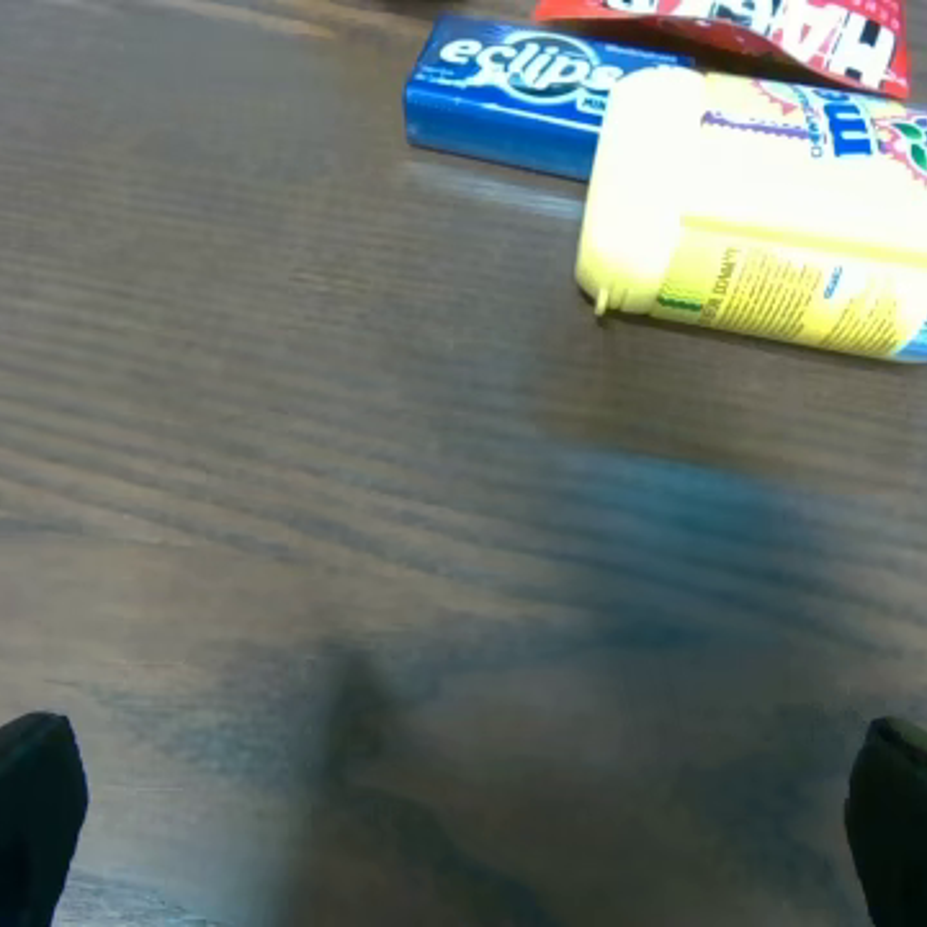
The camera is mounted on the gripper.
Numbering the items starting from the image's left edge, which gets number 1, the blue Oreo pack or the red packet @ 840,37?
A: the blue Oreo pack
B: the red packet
A
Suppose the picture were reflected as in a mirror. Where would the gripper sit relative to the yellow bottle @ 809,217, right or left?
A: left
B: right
B
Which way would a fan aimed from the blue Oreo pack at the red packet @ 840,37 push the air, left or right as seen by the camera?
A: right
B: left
A
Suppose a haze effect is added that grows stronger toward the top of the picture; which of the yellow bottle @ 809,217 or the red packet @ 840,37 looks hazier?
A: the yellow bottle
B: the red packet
B
